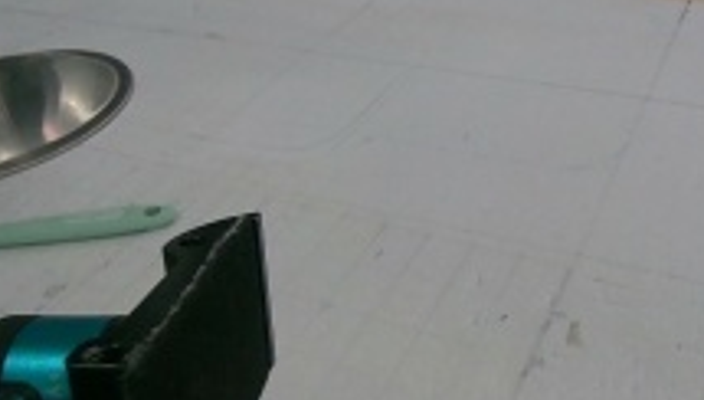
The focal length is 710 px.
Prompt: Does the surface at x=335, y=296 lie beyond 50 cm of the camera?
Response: no

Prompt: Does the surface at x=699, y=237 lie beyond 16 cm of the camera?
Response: yes

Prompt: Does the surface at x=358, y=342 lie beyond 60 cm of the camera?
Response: no

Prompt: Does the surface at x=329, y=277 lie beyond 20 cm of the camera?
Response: yes

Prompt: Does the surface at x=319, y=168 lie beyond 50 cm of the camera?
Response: no

